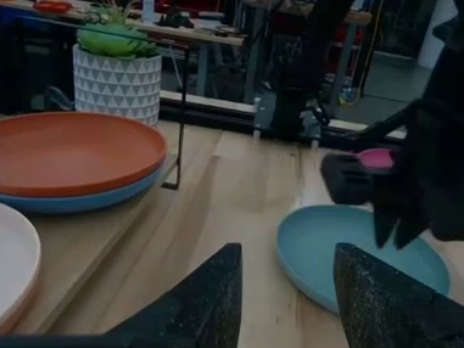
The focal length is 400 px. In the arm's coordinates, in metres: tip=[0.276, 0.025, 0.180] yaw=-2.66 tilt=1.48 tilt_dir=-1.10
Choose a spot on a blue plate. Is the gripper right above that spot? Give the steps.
Blue plate: at (320, 226)
Where the gripper would land: below the picture
Gap right in the picture ≈ 0.084 m
Gap up in the picture ≈ 0.312 m
Picture right, in the arm's axes = (cos(yaw), sin(yaw)) = (cos(-2.66), sin(-2.66)) = (-0.886, -0.463)
Picture up, in the arm's axes = (-sin(yaw), cos(yaw)) = (0.463, -0.886)
Move = gap right * picture right + gap up * picture up = 0.084 * (-0.886, -0.463) + 0.312 * (0.463, -0.886) = (0.070, -0.315) m
Goal = tip + move = (0.276, 0.025) + (0.070, -0.315) = (0.346, -0.290) m
Distance to move = sqrt(0.070^2 + (-0.315)^2) = 0.323 m
Lined up (within 0.02 m)? 0.323 >= 0.02, so no
